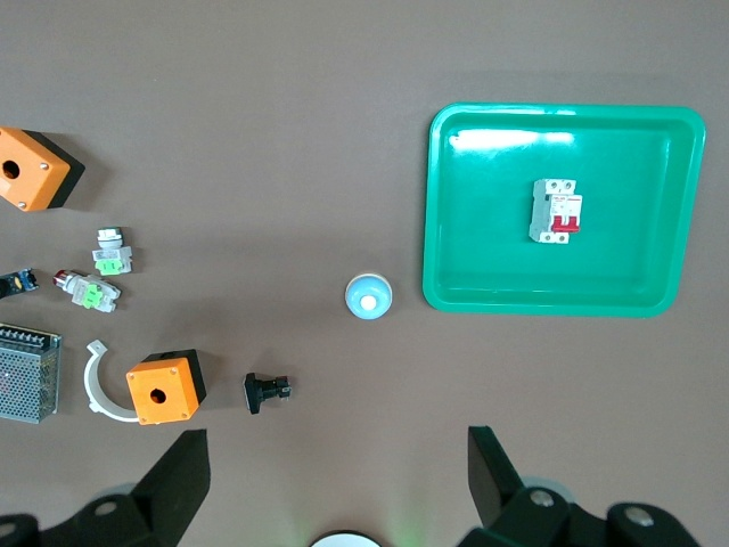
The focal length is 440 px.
Measured across, the green tray at <631, 158> comes to 33.1 cm.
Seen from the camera, the white curved clip at <99, 403> lies at a depth of 64.0 cm.
Going straight from the green tray at <631, 158> to the white curved clip at <99, 403> covers 81.0 cm.
